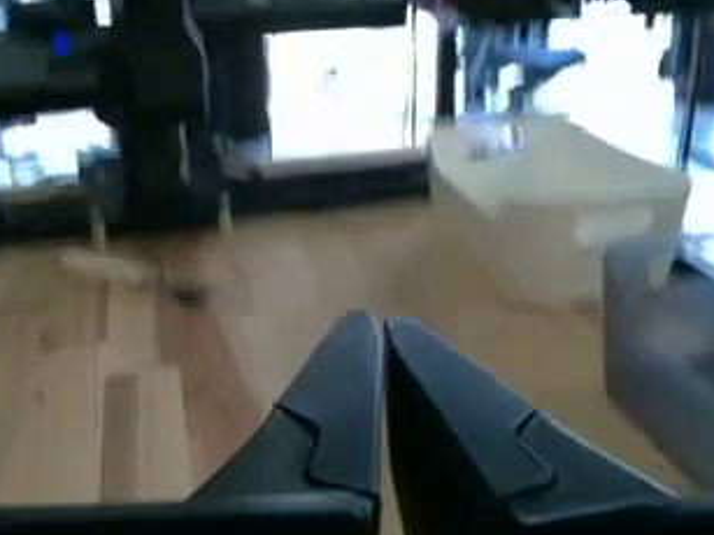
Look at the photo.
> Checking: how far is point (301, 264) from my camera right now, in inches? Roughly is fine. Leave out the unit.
23
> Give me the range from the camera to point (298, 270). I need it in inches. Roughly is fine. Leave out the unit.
23
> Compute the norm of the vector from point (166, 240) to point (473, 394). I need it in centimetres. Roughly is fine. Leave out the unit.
58
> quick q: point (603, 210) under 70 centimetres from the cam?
yes
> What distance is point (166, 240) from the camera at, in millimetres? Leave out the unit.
633
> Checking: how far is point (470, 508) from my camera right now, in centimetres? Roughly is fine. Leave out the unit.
7
